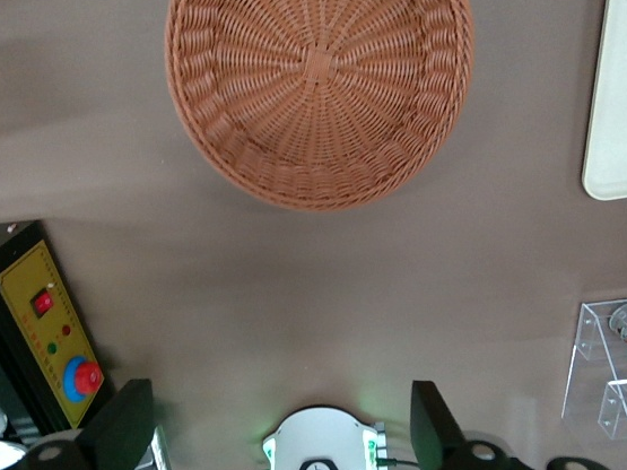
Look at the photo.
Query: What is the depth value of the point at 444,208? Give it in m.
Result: 0.545 m
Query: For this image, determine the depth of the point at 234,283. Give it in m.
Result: 0.590 m
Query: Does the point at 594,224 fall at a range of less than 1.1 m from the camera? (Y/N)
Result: Y
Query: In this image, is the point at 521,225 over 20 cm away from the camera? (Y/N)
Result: Y
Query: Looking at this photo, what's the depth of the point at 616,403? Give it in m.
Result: 0.635 m
